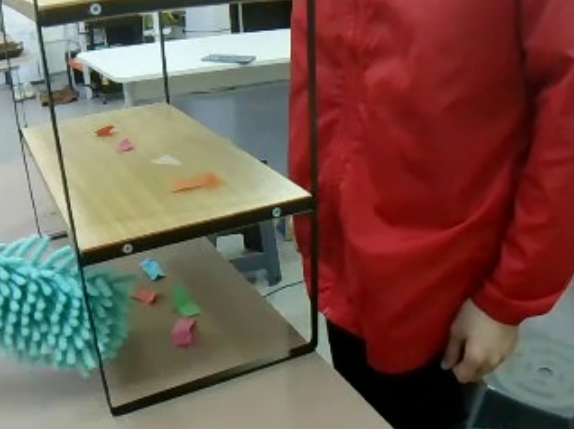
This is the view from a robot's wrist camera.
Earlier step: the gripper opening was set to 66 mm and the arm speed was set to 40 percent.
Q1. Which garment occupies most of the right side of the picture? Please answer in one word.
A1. Jacket

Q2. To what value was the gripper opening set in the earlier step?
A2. The gripper opening was set to 66 mm.

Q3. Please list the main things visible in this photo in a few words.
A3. Shelf, paper scraps, fluffy duster, person, white table.

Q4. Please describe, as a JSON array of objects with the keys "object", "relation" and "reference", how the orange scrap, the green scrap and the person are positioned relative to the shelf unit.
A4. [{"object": "orange scrap", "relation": "on", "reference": "upper wooden board of the shelf unit"}, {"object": "green scrap", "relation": "under", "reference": "upper wooden board of the shelf unit"}, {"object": "person", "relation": "next to", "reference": "shelf unit"}]

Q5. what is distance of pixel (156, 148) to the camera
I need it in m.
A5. 0.676

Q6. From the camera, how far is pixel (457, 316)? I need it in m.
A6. 0.672

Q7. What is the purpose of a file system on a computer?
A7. A file system organises how data is stored, named and retrieved on a storage device.

